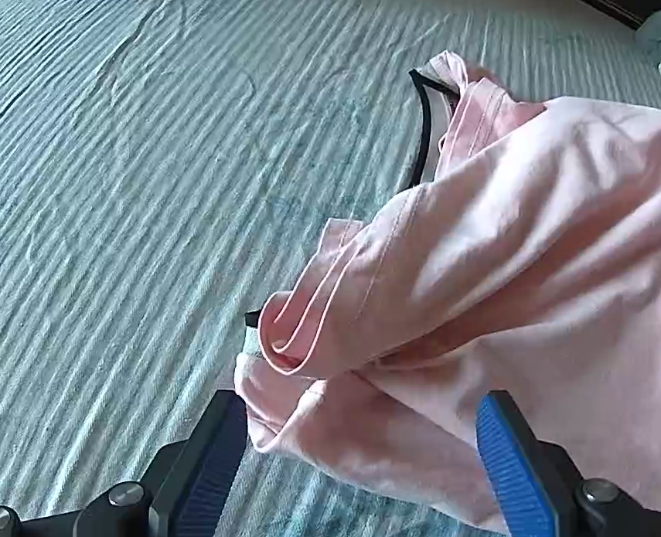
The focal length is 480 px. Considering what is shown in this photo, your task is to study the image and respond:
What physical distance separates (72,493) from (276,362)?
10.5cm

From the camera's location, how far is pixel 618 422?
17.2cm

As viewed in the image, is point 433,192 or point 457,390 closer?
point 457,390

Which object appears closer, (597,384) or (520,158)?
(597,384)

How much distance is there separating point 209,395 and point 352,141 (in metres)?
0.16

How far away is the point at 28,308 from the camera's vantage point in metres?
0.19

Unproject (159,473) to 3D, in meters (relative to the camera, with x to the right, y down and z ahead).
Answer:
(-0.034, 0.040, 0.083)

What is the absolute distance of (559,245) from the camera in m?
0.18

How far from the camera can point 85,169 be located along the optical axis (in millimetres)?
236

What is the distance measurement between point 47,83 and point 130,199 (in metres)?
0.14

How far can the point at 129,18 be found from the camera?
12.23 inches

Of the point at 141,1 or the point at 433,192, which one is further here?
the point at 141,1

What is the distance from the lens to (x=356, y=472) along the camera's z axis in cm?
15.9

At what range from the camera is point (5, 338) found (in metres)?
0.18

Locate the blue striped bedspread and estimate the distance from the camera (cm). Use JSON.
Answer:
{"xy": [70, 217], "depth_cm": 22.0}

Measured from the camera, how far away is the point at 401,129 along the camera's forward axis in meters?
0.27

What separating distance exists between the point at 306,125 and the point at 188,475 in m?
0.22

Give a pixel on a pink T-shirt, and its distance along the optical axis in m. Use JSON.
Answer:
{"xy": [580, 248], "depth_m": 0.187}

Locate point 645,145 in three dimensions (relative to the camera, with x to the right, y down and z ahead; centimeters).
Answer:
(15.3, -6.2, 19.1)
